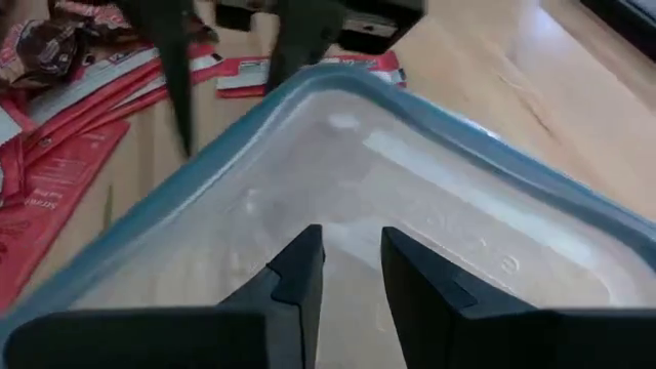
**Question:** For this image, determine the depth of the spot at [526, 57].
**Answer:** 26.3 cm

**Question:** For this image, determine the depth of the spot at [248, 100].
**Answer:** 21.2 cm

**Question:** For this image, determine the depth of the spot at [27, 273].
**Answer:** 14.9 cm

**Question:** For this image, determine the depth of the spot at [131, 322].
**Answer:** 3.5 cm

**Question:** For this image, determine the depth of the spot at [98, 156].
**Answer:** 18.3 cm

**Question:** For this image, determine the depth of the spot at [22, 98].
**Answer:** 19.4 cm

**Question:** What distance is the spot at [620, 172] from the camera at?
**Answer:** 21.2 cm

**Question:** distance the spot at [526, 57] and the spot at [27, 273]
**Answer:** 34.7 cm

